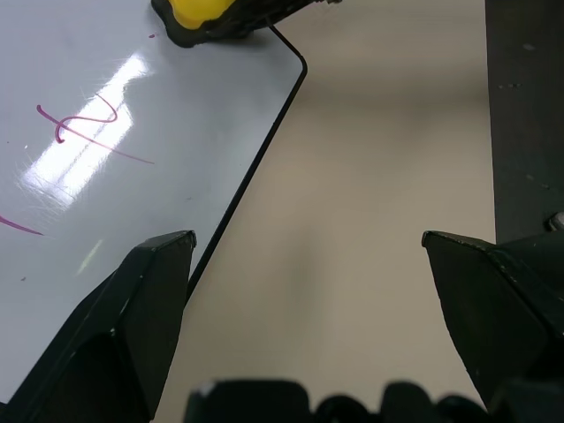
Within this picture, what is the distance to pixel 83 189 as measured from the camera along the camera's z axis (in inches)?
5.74

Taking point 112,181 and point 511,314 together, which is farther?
point 112,181

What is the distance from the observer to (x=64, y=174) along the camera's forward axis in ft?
0.468

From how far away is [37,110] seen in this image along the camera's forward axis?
0.143 m

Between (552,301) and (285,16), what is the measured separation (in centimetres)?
20.2

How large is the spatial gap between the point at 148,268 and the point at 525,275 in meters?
0.075

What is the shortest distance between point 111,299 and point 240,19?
0.186 m

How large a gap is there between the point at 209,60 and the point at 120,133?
78mm

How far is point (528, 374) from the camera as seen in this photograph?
0.206 feet

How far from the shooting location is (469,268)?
0.080 meters

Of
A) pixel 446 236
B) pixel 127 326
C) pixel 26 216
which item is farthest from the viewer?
pixel 26 216

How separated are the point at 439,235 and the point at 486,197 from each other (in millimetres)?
178

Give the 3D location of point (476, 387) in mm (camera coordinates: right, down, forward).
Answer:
(43, 39, 75)

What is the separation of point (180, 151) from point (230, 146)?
0.098ft

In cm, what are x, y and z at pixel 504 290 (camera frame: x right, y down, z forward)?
(4.4, 1.6, 6.8)

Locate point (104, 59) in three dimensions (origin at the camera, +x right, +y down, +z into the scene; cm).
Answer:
(-8.6, -7.4, 16.8)

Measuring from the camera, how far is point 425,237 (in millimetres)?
104

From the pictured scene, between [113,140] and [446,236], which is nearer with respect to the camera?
[446,236]

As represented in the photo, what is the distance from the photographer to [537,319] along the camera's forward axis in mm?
60

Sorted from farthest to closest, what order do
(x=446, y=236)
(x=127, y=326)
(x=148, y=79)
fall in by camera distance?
(x=148, y=79), (x=446, y=236), (x=127, y=326)

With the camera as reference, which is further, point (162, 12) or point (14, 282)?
point (162, 12)

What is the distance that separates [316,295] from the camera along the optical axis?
0.615ft

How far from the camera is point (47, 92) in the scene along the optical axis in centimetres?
14.7
